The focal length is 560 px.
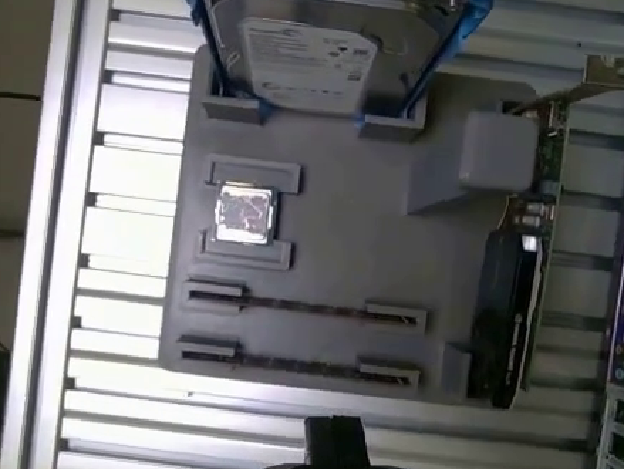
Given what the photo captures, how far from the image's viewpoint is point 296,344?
1.145ft

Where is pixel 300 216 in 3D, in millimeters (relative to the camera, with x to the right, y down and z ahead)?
(-7, -11, 352)

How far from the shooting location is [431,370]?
13.86 inches

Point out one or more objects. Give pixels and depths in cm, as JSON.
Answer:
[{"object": "grey fixture tray", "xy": [356, 238], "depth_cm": 35.3}, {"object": "square processor chip", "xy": [248, 211], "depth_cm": 34.0}, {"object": "ram", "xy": [303, 306], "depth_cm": 34.9}, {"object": "upright graphics card", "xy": [512, 311], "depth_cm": 28.3}]

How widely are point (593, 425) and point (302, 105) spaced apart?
27.6cm

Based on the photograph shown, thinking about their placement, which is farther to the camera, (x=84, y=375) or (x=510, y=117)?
(x=84, y=375)

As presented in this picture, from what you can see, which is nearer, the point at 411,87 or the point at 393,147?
the point at 411,87

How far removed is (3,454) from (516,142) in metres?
0.350

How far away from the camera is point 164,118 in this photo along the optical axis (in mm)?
358

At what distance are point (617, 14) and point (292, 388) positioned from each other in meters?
0.317

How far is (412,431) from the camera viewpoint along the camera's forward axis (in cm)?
35.8

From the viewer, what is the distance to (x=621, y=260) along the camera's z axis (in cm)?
36.1

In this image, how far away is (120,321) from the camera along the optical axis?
35.3cm

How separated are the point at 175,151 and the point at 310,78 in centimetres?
11.2

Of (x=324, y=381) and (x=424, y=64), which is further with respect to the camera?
(x=324, y=381)

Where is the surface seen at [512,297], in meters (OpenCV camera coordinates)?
(0.101, 0.032, 0.285)

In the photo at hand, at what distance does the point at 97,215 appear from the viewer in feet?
1.162

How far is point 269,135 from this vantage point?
35.3 centimetres
